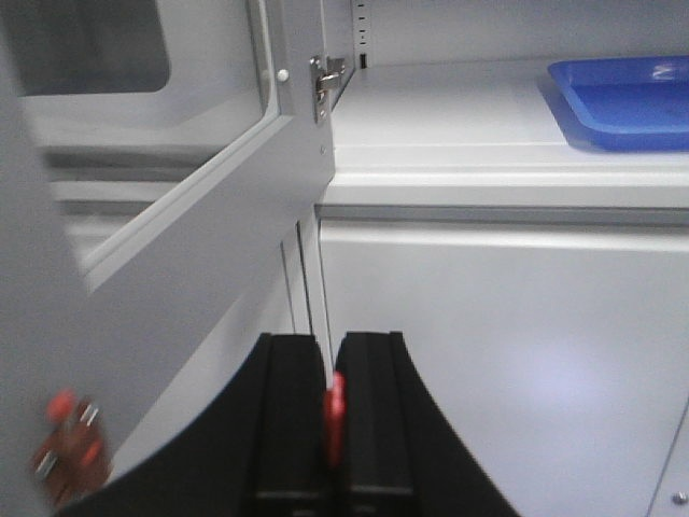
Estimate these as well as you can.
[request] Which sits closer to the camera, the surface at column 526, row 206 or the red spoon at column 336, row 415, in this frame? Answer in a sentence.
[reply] The red spoon at column 336, row 415 is the nearer one.
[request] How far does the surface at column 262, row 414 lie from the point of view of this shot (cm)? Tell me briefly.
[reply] 8.6 centimeters.
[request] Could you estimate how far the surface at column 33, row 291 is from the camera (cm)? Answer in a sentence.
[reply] Its depth is about 17.2 centimeters.
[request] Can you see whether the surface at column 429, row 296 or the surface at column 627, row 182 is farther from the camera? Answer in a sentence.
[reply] That's the surface at column 429, row 296.
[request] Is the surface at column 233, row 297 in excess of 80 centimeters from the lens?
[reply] No
